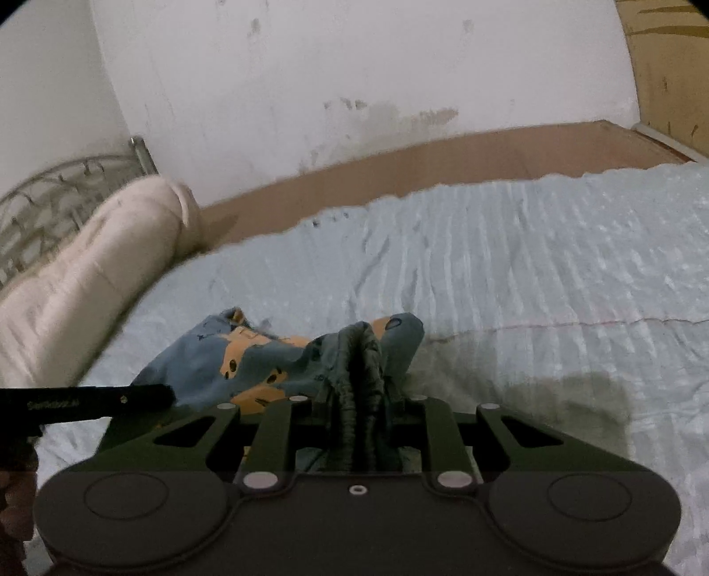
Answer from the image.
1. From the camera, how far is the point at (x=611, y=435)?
~123 mm.
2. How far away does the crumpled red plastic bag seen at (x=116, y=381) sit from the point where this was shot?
Can't see any crumpled red plastic bag.
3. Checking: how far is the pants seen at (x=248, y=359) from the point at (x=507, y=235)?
~249 mm.
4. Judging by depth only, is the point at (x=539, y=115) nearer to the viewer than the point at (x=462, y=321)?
No.
